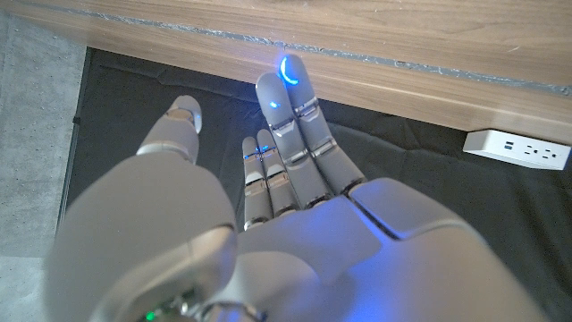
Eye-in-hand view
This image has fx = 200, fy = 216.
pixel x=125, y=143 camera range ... 730 mm.
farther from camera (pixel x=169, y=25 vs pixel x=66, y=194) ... Pixel x=66, y=194.
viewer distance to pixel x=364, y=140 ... 530 mm.
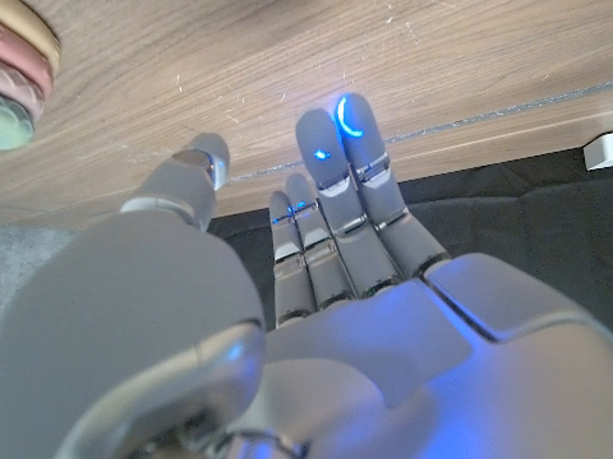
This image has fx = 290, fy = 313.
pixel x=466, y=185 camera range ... 600 mm.
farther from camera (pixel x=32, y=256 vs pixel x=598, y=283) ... Pixel x=32, y=256.
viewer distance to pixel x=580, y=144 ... 501 mm.
